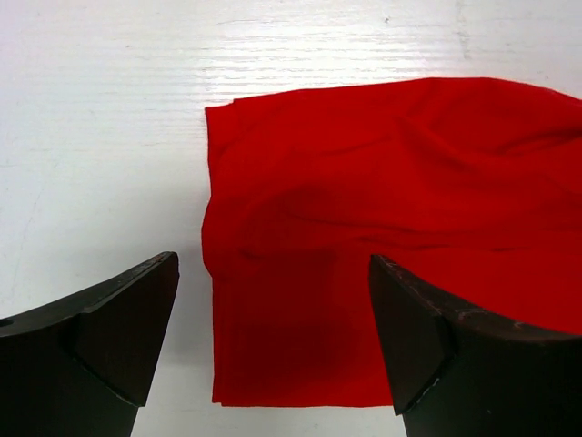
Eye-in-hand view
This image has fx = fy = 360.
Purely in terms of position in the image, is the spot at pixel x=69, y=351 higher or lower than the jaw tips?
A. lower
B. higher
A
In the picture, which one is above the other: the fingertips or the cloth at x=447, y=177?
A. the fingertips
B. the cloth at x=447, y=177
B
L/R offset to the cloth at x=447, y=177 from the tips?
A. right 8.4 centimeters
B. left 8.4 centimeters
A
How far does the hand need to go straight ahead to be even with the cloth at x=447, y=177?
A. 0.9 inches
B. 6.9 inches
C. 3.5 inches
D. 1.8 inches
D
